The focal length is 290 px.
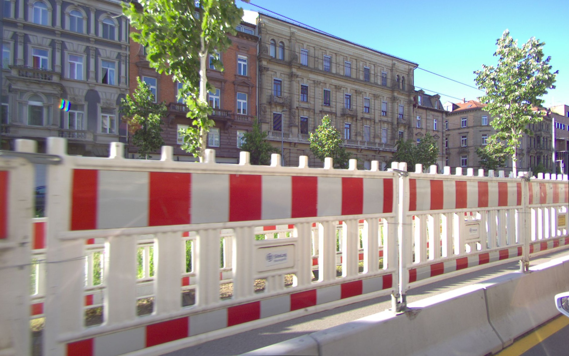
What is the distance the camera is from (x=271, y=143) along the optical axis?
87.3 feet

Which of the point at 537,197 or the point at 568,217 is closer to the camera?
the point at 537,197

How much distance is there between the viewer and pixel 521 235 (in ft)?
11.1

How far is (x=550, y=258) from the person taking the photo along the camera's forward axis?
5964 millimetres

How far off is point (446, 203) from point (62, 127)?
2683cm

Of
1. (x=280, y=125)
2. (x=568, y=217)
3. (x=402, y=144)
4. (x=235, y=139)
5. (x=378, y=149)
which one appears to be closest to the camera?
(x=568, y=217)

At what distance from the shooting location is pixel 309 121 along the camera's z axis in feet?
114

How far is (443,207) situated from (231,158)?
28.2 metres

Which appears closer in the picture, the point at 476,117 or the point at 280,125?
the point at 280,125

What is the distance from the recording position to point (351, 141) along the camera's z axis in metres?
37.1

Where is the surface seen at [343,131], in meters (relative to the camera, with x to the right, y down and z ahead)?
(7.95, -6.50, 40.61)

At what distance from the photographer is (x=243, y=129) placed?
3084 cm

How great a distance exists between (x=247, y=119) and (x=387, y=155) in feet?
70.4

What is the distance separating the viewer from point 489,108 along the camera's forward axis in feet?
34.3

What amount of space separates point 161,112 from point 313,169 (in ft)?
77.4

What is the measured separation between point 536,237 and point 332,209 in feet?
11.0

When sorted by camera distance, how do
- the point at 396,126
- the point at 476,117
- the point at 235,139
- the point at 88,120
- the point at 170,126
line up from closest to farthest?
the point at 88,120 → the point at 170,126 → the point at 235,139 → the point at 396,126 → the point at 476,117

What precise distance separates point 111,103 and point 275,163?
1628cm

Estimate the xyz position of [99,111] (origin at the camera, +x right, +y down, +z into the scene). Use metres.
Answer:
(-15.61, -5.52, 24.30)

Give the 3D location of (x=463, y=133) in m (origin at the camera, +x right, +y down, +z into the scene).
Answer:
(35.26, -8.89, 58.30)

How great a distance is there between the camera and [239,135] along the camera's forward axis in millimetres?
30646

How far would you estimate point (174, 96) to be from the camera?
15.3ft

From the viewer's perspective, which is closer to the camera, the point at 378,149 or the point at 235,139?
the point at 235,139
